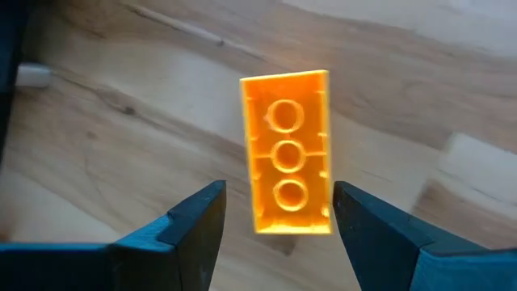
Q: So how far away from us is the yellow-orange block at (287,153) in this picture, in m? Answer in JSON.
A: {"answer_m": 0.102}
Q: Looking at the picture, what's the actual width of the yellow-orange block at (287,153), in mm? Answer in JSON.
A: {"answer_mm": 31}
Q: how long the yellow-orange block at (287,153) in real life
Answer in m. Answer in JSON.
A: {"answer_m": 0.062}
